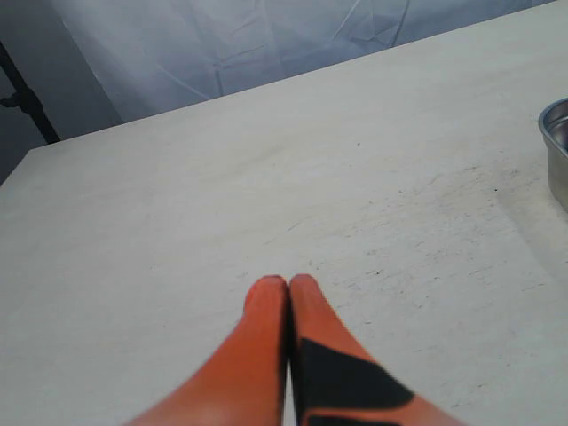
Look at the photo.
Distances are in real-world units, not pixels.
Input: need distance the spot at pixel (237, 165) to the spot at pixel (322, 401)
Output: 0.446 metres
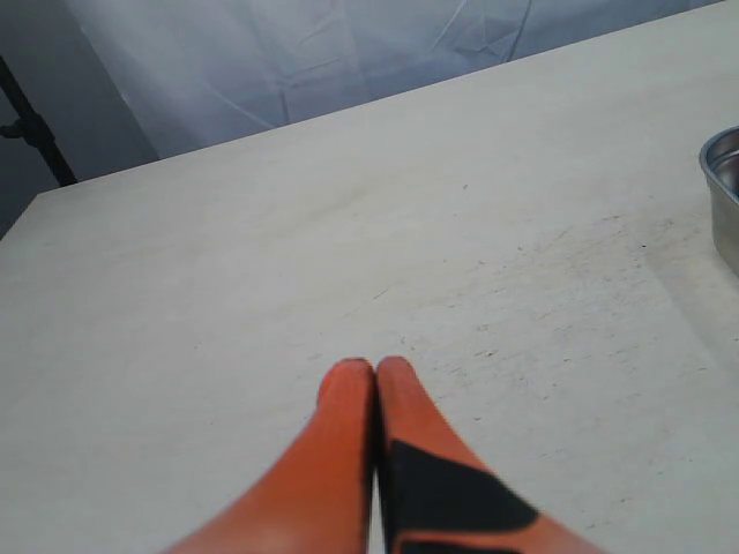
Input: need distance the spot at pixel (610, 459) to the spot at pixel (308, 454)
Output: 0.226 metres
